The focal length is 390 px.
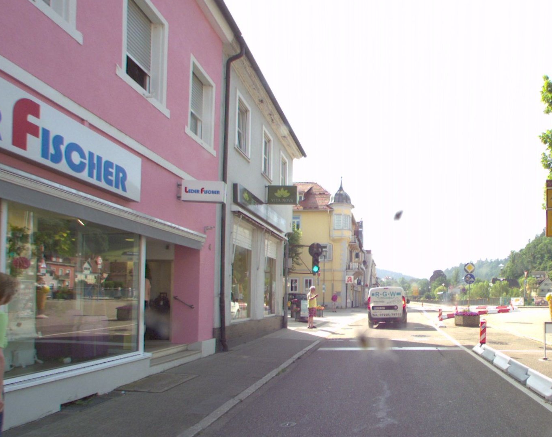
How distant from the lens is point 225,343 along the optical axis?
9.91m

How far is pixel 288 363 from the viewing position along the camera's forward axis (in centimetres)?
841

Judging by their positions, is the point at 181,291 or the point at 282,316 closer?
the point at 181,291

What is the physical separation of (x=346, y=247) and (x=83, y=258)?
3598 cm

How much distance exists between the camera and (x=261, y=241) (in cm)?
1335

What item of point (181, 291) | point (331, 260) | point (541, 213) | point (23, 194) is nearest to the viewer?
point (23, 194)

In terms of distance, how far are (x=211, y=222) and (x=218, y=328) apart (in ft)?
8.29

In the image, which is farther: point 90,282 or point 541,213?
point 541,213

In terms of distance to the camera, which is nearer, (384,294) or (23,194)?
(23,194)

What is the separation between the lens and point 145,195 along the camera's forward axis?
769 centimetres

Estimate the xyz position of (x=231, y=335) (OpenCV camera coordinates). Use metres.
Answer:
(-1.15, 3.04, 10.59)

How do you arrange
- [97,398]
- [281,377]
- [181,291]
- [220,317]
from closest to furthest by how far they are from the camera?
[97,398] < [281,377] < [181,291] < [220,317]

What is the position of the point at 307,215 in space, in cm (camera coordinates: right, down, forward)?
(355, -24, 4349)

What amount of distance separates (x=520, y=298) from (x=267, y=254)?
31985 mm

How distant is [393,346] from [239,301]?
16.3 feet

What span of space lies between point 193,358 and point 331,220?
113ft

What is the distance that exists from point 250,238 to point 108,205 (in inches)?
263

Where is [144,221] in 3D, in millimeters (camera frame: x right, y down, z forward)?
(-2075, 106, 7307)

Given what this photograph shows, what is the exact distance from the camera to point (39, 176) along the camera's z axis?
5679 mm

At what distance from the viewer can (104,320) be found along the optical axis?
23.4ft

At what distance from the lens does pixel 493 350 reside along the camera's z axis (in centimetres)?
886

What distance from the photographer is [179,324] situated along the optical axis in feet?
30.4

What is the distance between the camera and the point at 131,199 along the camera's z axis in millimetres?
7154
